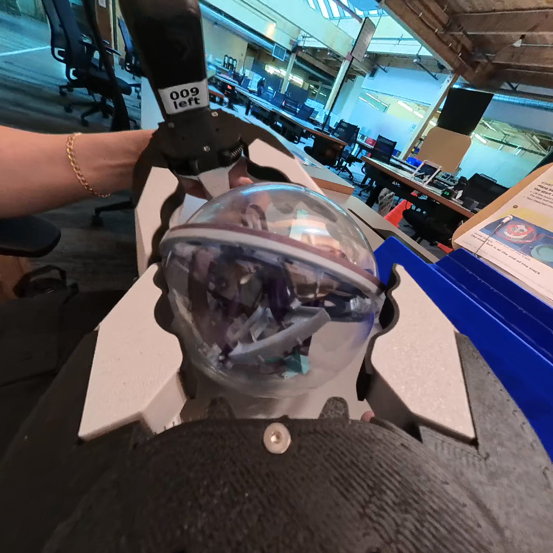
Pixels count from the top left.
1. How far does pixel column 266, row 462 lie from the point of view of this shot? Measure in inches. No need to be exact. Reply in plain English.
Looks like 2 inches.
2. What's the depth of pixel column 192, row 297 in this frame? Measure in inches. No need to be exact. Reply in plain English.
It's about 5 inches away.
3. depth of pixel column 434, row 241
Measure in inches. No need to be exact. Reply in plain English.
Close to 91 inches.
4. From where the camera stands, is pixel column 549, row 365 or pixel column 306, row 200 closer? Reply in plain English.
Pixel column 306, row 200, by the look of it.
